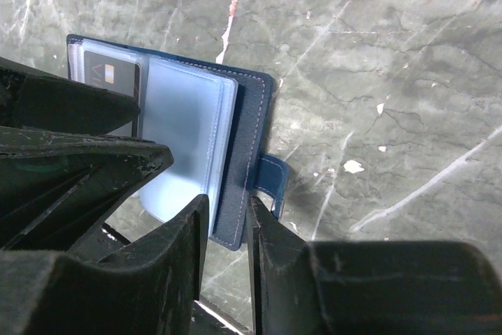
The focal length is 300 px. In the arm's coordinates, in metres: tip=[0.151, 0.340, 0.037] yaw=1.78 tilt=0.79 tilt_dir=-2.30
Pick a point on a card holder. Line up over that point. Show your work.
Card holder: pixel (254, 171)
Going straight down, the gripper lands at: (248, 191)
Error right in the image ≈ 0.002 m
Error up in the image ≈ 0.012 m
Image right, in the arm's axes = (cos(yaw), sin(yaw)) = (cos(1.78), sin(1.78)) = (-0.208, 0.978)
Image up, in the arm's axes = (-sin(yaw), cos(yaw)) = (-0.978, -0.208)
Move = error right × image right + error up × image up = 0.002 × (-0.208, 0.978) + 0.012 × (-0.978, -0.208) = (-0.012, -0.001) m
New position = tip + move = (0.151, 0.340) + (-0.012, -0.001) = (0.139, 0.339) m
Length of the move = √((-0.012)² + (-0.001)²) = 0.012 m
Lined up before the move (within 0.02 m)? 0.012 < 0.02, so yes
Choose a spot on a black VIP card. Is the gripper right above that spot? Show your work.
Black VIP card: pixel (113, 75)
Going straight down, the gripper lands at: (248, 191)
Error right in the image ≈ -0.094 m
Error up in the image ≈ 0.063 m
Image right, in the arm's axes = (cos(yaw), sin(yaw)) = (cos(1.78), sin(1.78)) = (-0.208, 0.978)
Image up, in the arm's axes = (-sin(yaw), cos(yaw)) = (-0.978, -0.208)
Move = error right × image right + error up × image up = -0.094 × (-0.208, 0.978) + 0.063 × (-0.978, -0.208) = (-0.042, -0.105) m
New position = tip + move = (0.151, 0.340) + (-0.042, -0.105) = (0.109, 0.235) m
Length of the move = √((-0.042)² + (-0.105)²) = 0.113 m
Lined up (within 0.02 m)? 0.113 ≥ 0.02, so no
